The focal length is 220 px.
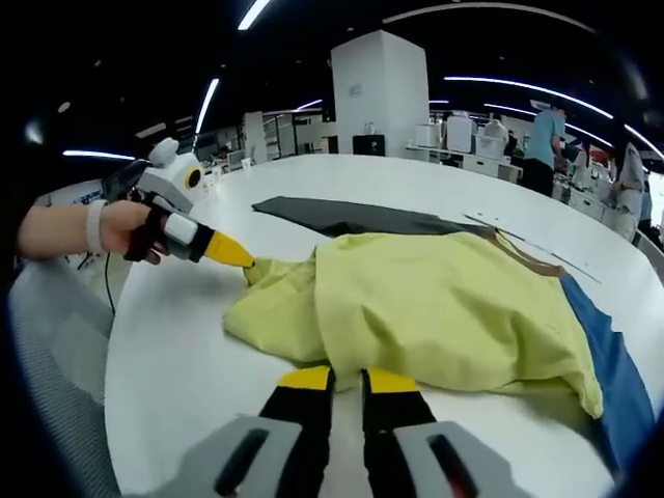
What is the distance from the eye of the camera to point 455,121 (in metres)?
1.677

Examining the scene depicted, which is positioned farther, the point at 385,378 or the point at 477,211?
the point at 477,211

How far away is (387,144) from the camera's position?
2.326 metres

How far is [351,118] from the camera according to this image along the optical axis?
98.69 inches

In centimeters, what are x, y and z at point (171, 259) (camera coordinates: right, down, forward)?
(-28.6, -0.8, 27.9)

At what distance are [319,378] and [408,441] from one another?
53mm

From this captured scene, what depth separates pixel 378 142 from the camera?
7.440 feet

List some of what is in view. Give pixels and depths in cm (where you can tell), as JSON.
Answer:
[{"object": "blue sheet", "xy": [607, 358]}, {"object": "dark grey strip", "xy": [348, 216], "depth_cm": 35.2}]

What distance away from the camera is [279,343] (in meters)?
0.144

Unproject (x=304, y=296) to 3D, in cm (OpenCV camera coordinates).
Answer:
(-3.1, 2.4, 16.5)

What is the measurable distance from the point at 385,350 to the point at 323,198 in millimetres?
395

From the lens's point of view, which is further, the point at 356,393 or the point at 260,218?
the point at 260,218

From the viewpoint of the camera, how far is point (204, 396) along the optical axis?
0.354 ft

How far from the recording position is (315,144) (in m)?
5.227

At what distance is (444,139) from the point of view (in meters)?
1.946

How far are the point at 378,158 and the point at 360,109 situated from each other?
1.940 m

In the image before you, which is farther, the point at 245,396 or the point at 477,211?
the point at 477,211

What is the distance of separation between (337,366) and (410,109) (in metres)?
3.133
